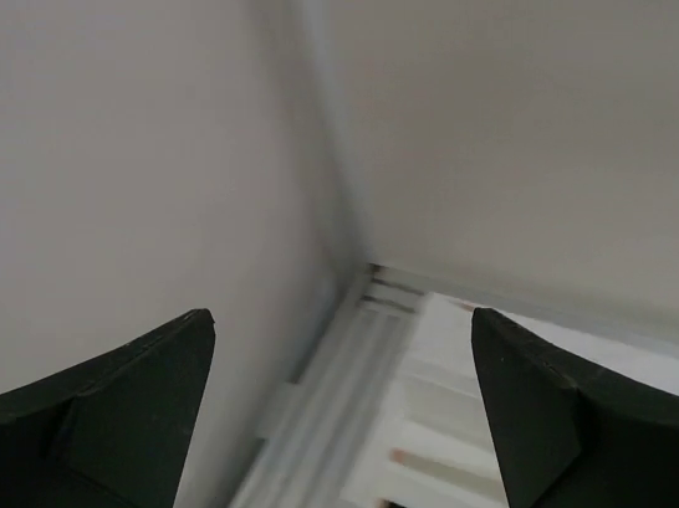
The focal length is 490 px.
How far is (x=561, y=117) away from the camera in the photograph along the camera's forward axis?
15.10 inches

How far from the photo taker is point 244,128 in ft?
1.60

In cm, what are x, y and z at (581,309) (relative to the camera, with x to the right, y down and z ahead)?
(28.1, 6.5, 55.0)

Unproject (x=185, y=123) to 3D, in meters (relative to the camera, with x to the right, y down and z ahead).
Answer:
(-0.128, -0.109, 0.412)

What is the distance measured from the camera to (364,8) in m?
0.38

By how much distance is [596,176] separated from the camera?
413mm

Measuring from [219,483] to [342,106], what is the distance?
0.42 m

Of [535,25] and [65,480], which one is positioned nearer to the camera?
[65,480]

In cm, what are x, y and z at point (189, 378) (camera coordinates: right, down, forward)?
(-4.0, 3.3, 13.0)

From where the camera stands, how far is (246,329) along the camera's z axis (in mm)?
580

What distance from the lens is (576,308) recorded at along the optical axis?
55.2cm

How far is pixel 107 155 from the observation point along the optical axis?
345 mm

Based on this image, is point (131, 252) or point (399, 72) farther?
point (399, 72)

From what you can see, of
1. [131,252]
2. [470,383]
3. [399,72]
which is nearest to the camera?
[131,252]

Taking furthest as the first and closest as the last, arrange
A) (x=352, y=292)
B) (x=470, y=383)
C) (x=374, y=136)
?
(x=352, y=292)
(x=470, y=383)
(x=374, y=136)

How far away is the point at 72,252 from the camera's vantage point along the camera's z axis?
0.34 meters

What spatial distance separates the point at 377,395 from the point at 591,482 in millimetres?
470

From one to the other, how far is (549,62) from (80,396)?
14.73 inches

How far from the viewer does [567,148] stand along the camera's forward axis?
15.85 inches

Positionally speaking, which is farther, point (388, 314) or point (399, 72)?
point (388, 314)

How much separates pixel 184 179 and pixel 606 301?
0.46 meters

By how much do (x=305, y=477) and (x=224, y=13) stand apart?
44.2cm

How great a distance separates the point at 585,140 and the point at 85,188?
1.248 ft
